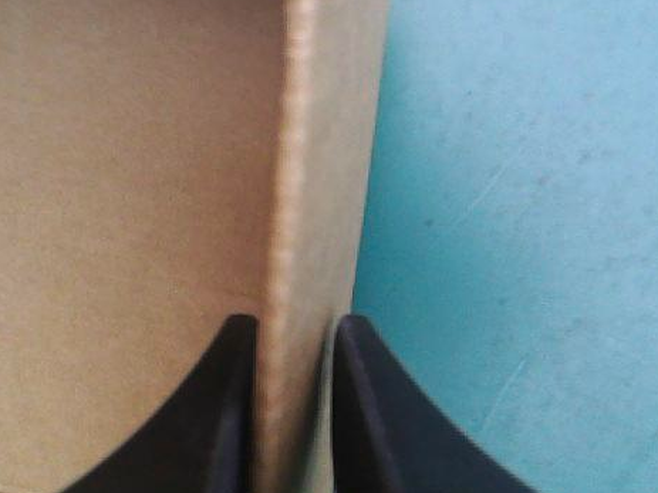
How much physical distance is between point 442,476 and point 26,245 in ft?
0.546

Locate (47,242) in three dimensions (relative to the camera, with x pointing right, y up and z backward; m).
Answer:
(-0.083, 0.001, -0.205)

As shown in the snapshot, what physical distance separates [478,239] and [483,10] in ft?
0.219

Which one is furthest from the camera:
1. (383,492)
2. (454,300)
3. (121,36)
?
(454,300)

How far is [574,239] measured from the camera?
0.208m

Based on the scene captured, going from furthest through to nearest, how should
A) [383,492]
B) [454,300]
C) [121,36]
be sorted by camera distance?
[454,300] > [121,36] > [383,492]

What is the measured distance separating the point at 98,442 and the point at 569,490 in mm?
141

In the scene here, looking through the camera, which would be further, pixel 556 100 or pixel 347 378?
pixel 556 100

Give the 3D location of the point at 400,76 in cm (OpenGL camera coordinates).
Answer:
(2.1, 5.1, -20.7)

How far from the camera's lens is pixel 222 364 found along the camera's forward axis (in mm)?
100

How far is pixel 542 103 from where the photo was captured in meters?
0.204

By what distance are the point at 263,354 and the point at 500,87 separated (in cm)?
13.8

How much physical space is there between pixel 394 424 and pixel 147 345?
136mm

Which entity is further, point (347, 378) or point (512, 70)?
point (512, 70)

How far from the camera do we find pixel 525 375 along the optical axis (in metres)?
0.215

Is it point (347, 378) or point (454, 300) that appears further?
point (454, 300)

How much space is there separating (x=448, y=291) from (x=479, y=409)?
36mm

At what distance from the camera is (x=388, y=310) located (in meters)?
0.217

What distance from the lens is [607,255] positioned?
20.8 cm

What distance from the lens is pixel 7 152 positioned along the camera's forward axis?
0.647 feet

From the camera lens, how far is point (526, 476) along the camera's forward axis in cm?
21.9

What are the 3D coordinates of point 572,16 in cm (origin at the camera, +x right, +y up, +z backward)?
(6.9, 6.5, -20.0)

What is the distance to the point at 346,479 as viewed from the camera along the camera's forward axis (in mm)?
107
